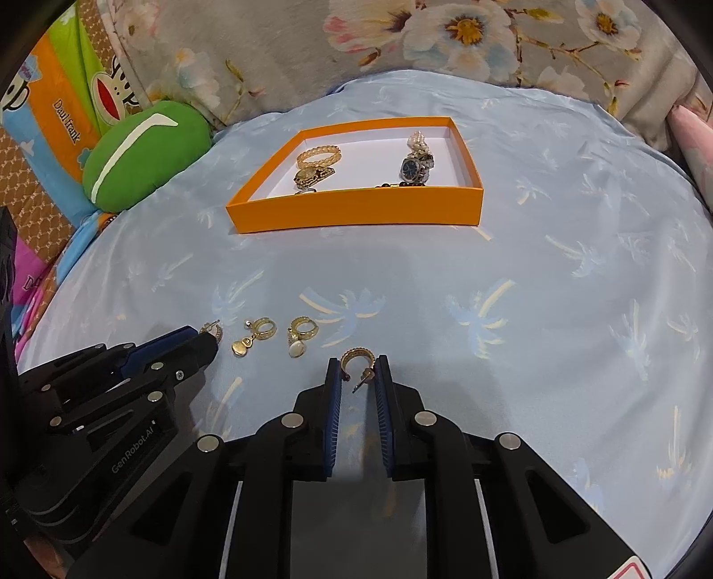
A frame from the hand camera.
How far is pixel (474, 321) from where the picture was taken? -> 135 mm
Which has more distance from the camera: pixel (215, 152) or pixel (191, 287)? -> Pixel (215, 152)
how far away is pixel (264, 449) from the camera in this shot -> 65 mm
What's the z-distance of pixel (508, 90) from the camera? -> 347 mm
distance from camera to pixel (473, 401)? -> 110 mm
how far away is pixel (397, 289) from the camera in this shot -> 159 mm
